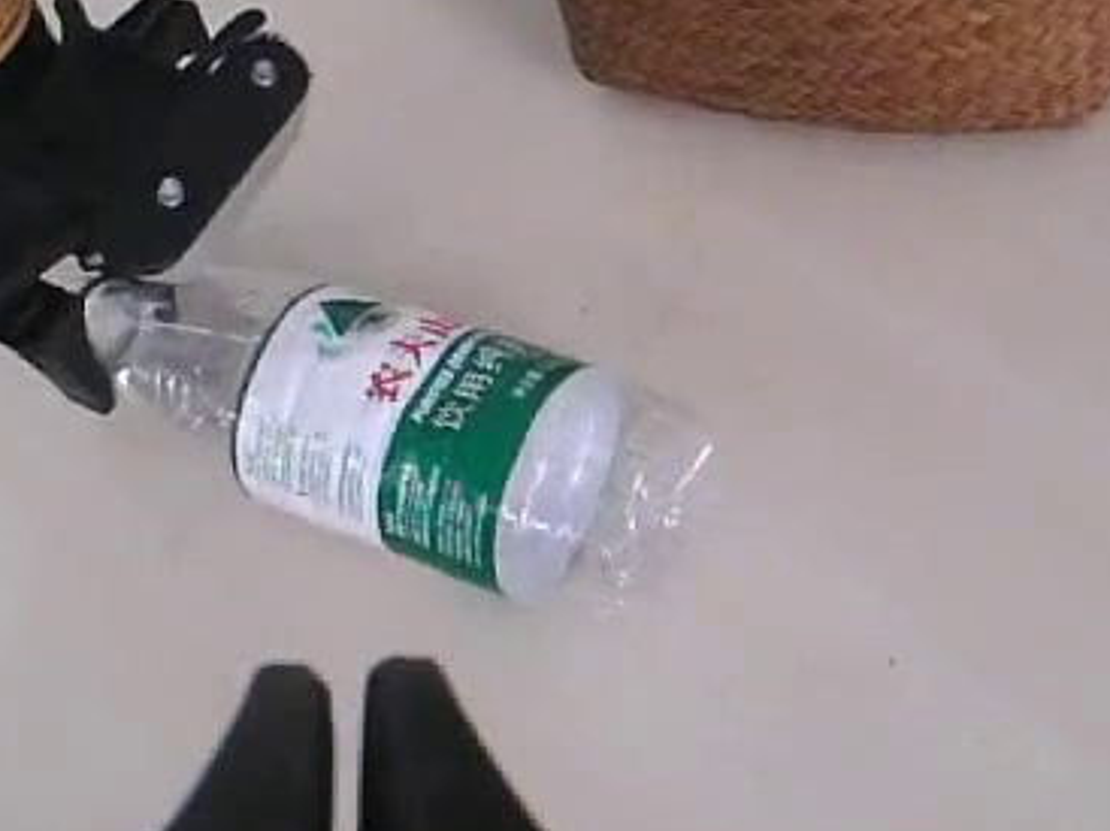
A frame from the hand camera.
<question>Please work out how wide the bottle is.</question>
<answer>~6.4 cm</answer>
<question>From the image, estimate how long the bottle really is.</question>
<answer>~18.4 cm</answer>
